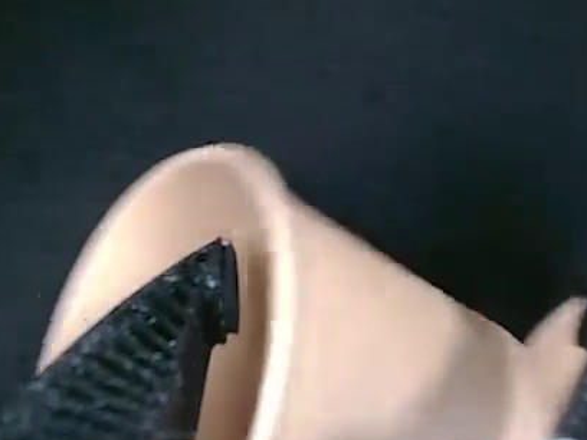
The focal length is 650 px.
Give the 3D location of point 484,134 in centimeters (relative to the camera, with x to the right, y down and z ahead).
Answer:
(4.8, -2.2, 16.6)

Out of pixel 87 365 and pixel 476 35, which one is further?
pixel 476 35

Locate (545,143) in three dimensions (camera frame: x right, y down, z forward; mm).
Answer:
(65, -20, 170)

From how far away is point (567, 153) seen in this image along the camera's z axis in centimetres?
17.2

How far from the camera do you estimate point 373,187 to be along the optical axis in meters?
0.167

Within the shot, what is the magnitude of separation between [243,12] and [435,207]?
7.0 centimetres

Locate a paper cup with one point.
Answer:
(379, 370)

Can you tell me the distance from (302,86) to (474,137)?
46 mm

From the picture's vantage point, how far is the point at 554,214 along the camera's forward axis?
0.178 m

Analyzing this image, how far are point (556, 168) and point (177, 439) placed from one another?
123 mm

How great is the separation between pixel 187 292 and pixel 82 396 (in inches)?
1.02

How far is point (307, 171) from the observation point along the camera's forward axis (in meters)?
0.162

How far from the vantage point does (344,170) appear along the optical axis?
0.536ft

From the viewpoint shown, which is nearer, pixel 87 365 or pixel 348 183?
pixel 87 365

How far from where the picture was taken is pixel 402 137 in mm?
163

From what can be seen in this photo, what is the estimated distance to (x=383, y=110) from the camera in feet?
0.522

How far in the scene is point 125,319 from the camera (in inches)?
4.22

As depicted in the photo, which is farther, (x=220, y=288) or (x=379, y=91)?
(x=379, y=91)
